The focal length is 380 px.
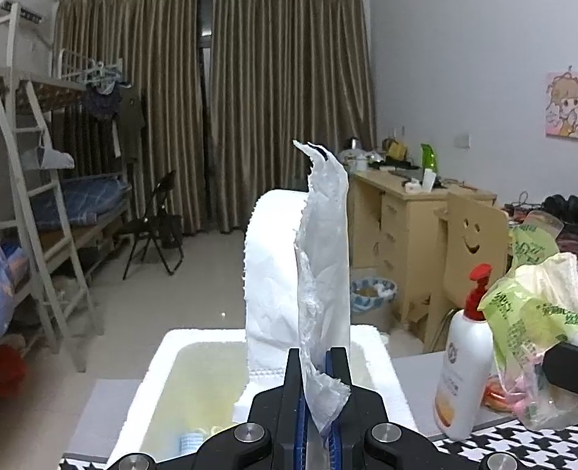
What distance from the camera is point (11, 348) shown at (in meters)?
1.34

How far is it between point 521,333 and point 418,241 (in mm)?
1779

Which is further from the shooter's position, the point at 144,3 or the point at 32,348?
the point at 144,3

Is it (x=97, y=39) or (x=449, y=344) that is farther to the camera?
(x=97, y=39)

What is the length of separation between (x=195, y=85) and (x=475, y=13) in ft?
8.65

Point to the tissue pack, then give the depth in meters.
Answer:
[538, 319], 0.133 meters

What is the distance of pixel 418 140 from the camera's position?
2.79 metres

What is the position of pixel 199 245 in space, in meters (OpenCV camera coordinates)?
(-0.852, 0.098, 3.501)

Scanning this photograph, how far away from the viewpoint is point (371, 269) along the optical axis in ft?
8.98

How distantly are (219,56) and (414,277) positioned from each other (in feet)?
9.34

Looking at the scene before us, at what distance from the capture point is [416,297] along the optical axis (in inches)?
75.17

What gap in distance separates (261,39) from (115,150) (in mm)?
1767

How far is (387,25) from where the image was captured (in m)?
3.12

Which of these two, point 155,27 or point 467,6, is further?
point 155,27

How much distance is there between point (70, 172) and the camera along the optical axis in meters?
3.46

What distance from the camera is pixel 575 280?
13.0cm

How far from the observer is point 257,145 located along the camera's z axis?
12.049 feet

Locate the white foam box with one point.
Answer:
(155,386)

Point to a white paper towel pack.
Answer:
(298, 277)

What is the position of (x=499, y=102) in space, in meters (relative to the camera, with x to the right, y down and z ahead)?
(1.133, -0.750, 1.738)
